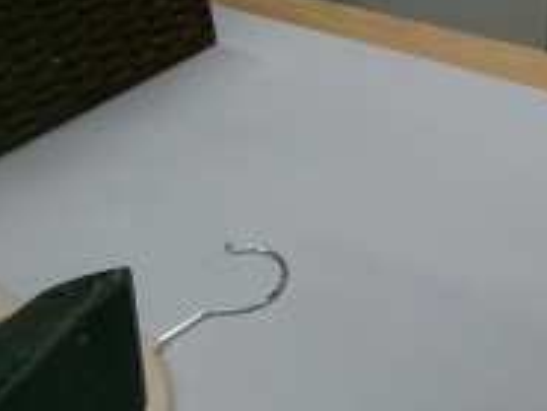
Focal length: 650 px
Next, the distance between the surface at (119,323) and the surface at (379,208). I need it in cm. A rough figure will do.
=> ~29 cm
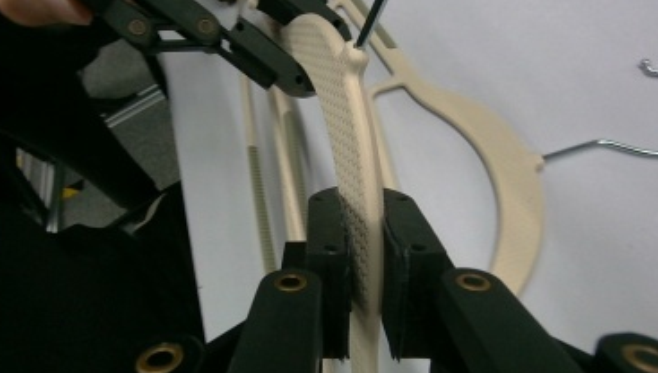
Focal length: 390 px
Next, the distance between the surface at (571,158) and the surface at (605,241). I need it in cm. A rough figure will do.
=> ~4 cm
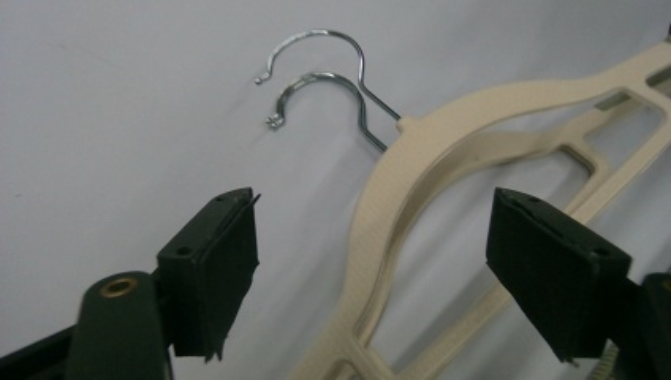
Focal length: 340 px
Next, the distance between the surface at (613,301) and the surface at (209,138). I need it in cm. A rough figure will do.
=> ~18 cm
